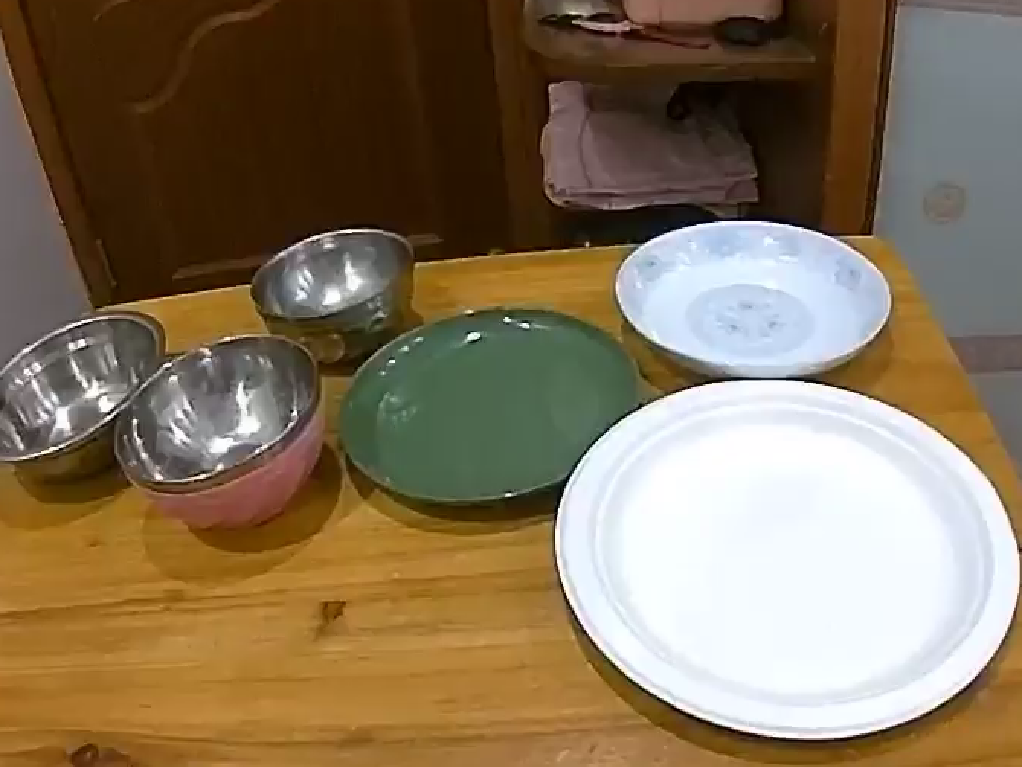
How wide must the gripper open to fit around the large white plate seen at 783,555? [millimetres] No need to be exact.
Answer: ~227 millimetres
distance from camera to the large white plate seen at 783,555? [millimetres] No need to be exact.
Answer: ~466 millimetres
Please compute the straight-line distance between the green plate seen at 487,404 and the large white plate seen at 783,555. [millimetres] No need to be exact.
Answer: ~202 millimetres
